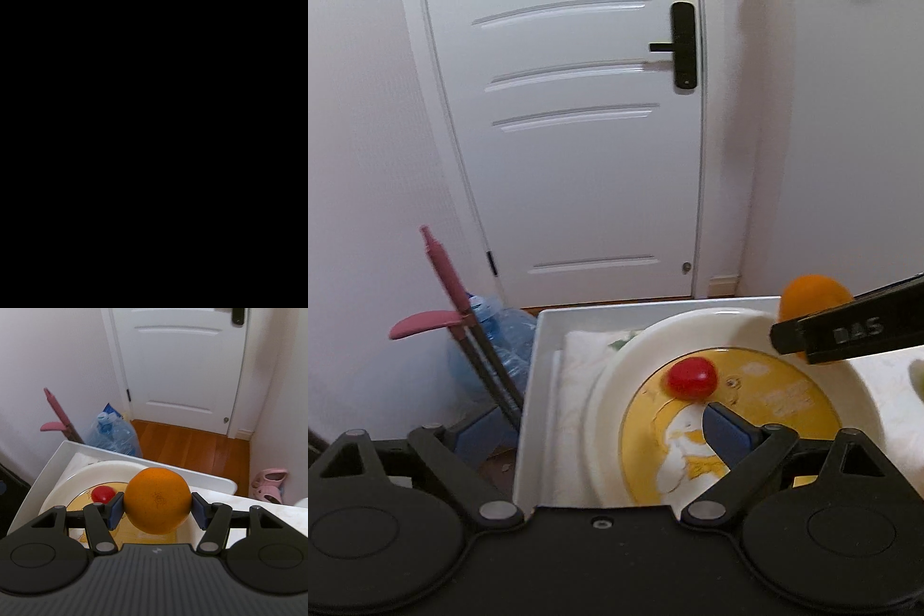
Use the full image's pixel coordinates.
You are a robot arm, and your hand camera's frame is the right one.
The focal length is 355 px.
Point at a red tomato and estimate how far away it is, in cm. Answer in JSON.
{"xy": [691, 378], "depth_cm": 23.0}
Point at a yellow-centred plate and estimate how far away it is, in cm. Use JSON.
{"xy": [702, 327], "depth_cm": 26.0}
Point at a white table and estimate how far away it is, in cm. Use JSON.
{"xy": [892, 379], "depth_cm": 23.8}
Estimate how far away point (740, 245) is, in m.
1.233
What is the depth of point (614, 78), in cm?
81.0
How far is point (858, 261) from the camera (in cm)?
56.8
